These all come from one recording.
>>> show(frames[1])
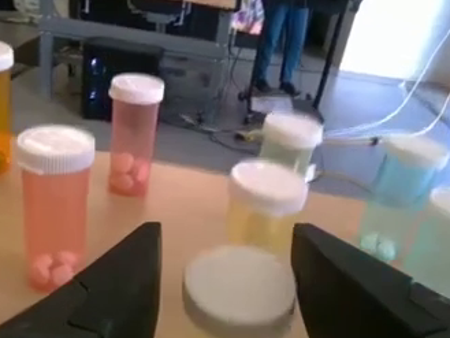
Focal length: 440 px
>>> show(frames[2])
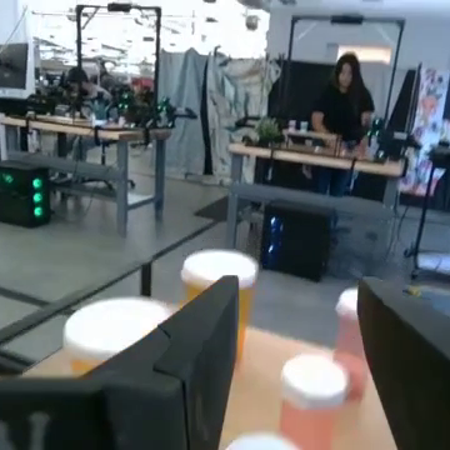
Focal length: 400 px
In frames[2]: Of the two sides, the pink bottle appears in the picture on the right.
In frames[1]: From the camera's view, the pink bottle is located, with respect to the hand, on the left.
